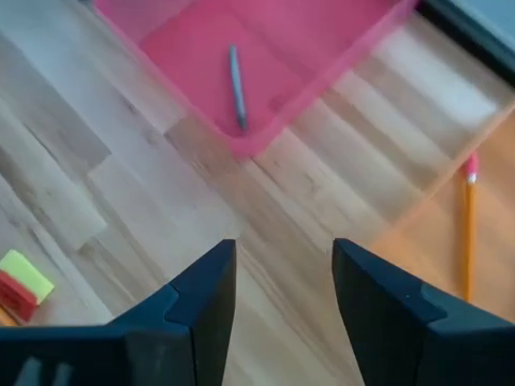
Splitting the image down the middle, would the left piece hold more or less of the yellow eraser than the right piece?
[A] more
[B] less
A

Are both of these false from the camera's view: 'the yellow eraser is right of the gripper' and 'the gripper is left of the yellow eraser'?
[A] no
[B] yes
B

